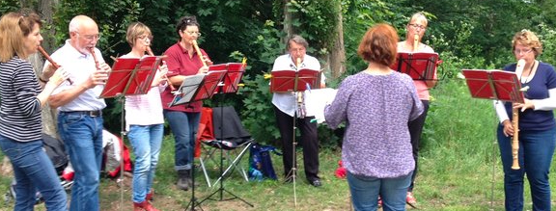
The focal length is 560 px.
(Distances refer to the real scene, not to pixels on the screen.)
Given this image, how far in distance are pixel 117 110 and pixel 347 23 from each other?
372 cm

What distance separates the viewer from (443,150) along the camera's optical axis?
24.3 feet

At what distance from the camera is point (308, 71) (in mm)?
5498

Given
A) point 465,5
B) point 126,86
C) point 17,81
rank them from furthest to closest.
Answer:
point 465,5, point 126,86, point 17,81

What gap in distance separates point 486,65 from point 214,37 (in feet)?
35.4

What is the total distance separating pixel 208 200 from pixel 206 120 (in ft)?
3.72

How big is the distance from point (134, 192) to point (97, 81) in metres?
1.61

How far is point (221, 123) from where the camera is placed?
5.77 m

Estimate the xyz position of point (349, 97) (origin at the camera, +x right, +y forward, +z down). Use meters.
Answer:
(0.42, 3.28, -0.05)

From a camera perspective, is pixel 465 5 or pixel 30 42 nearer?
pixel 30 42

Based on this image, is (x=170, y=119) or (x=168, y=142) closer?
(x=170, y=119)

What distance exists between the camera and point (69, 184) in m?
5.57

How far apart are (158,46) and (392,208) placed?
6900mm

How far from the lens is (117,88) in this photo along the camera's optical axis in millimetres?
4046

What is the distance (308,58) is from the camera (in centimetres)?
600

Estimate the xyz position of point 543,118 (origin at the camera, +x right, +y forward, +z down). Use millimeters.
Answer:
(2158, 4528, 110)

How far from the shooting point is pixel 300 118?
6164 millimetres

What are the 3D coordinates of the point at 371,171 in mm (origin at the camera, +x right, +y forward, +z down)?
(544, 3267, 384)

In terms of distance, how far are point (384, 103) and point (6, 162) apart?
521 cm

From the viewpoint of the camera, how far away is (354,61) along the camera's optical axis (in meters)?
7.99

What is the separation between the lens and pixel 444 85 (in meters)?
10.1

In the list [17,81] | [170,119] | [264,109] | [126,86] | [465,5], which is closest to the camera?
[17,81]
